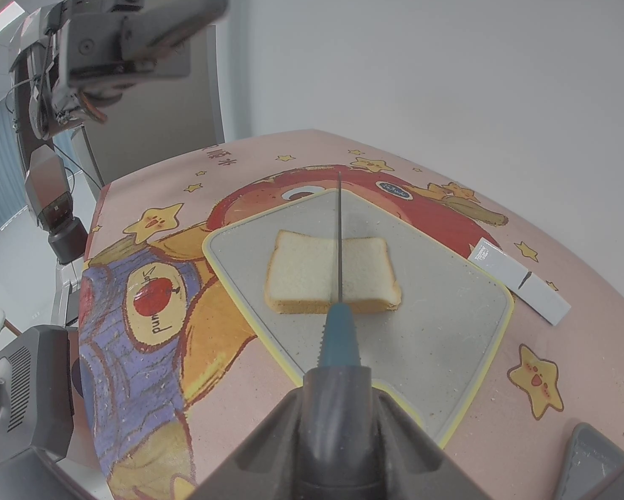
Q: Estimate how far from the lens the surface at (448, 417) is.
A: 8.9 centimetres
B: 4.9 centimetres
A: A
Q: Pick the nearer of the surface at (453, 114) and the surface at (522, 292).
A: the surface at (453, 114)
B: the surface at (522, 292)
A: B
Q: Tell me the distance from the viewpoint to the surface at (299, 321).
A: 14.5 centimetres
B: 7.9 centimetres
A: A
Q: The surface at (282, 346) is it farther from camera than the surface at (539, 236)?
A: Yes
B: No
A: B
Q: Say how far the surface at (522, 292) is from the surface at (453, 114).
A: 35.8 centimetres
B: 18.7 centimetres
A: A
